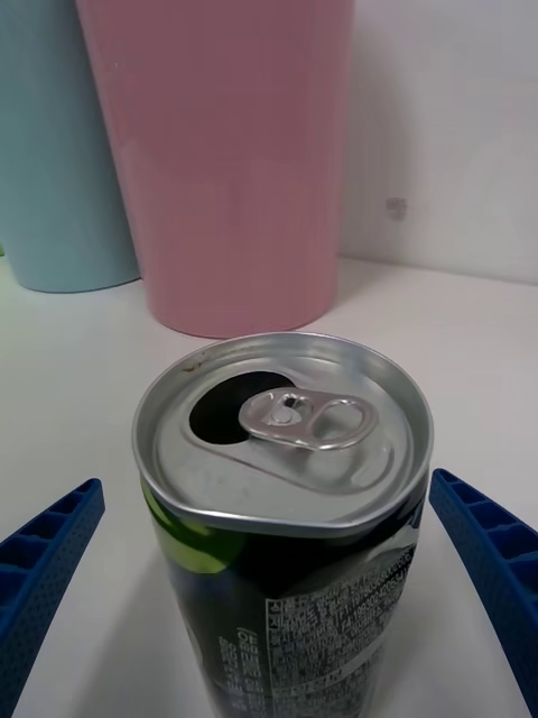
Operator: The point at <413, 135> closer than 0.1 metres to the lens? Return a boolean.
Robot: False
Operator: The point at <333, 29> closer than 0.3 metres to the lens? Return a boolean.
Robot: True
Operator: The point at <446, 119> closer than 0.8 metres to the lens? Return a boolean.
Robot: True
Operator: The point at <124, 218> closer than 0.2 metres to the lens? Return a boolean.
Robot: False
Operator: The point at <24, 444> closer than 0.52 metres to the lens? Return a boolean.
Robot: True
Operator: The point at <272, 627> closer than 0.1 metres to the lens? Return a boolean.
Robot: True
